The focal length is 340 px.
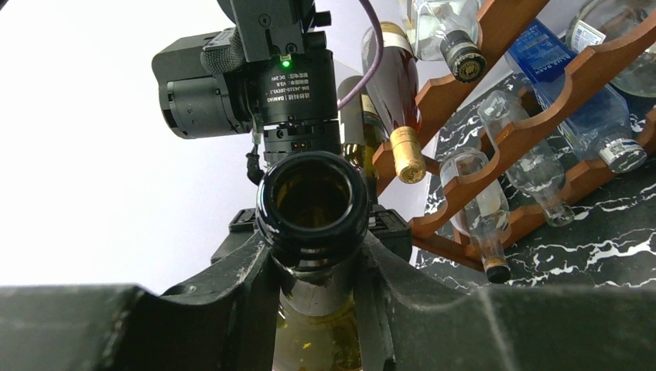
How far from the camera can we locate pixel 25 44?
668 millimetres

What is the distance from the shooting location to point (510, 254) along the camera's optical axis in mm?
497

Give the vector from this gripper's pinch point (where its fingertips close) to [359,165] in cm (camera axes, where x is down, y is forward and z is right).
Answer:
(-4.8, 28.7, 5.1)

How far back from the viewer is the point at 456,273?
0.594 metres

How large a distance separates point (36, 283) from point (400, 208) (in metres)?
0.726

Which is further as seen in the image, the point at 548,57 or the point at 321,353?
the point at 548,57

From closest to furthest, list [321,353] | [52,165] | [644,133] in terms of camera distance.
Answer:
1. [321,353]
2. [644,133]
3. [52,165]

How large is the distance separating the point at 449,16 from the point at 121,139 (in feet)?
2.081

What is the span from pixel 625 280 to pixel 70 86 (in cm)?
94.1

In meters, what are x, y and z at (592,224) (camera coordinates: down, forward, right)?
(0.043, 0.399, 0.327)

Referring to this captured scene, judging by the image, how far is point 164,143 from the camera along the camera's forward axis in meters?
0.687

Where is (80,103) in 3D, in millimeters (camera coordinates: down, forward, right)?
(-173, 667, -488)

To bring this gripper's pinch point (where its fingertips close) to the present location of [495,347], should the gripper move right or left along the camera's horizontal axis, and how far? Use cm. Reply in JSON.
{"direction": "right", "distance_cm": 2.0}

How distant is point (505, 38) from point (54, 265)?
29.62 inches

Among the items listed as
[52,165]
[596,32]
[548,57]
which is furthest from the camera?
[52,165]

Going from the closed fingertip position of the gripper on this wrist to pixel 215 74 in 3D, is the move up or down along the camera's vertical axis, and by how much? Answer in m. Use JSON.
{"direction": "up", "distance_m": 0.093}

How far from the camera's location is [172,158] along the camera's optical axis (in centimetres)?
68.7

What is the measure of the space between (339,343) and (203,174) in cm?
60.9

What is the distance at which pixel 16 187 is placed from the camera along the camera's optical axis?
1.987 feet

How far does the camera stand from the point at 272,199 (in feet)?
0.301

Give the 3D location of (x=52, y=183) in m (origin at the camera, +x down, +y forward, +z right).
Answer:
(-0.010, 0.621, -0.506)

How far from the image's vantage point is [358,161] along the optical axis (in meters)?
0.440

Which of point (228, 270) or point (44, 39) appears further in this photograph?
point (44, 39)

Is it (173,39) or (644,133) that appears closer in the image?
(644,133)

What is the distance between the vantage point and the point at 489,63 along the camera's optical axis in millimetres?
319

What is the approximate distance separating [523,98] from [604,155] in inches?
8.36

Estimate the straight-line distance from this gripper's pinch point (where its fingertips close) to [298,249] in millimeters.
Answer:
61
